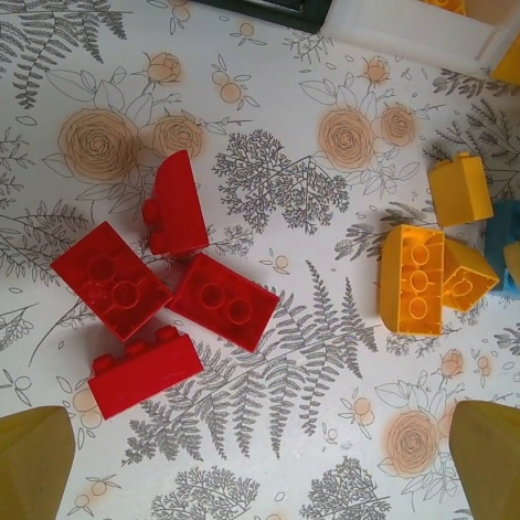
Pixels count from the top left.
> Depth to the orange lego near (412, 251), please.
256 mm.
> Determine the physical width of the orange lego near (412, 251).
36 mm.
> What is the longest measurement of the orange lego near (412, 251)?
63 mm.
